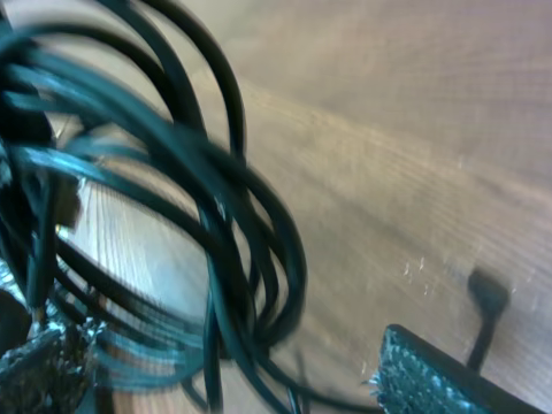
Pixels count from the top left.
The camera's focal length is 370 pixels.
Depth to the point at column 44, row 262, please.
A) 0.10 m
B) 0.05 m
C) 0.19 m
A) 0.10 m
Estimate the distance between the camera and the point at column 366, row 128.
A) 0.21 m
B) 0.38 m
B) 0.38 m
Camera distance of the point at column 336, row 18?
A) 0.84 m
B) 0.57 m
C) 1.24 m
B) 0.57 m
What's the depth to the point at column 439, row 112?
A) 0.34 m
B) 0.70 m
A) 0.34 m
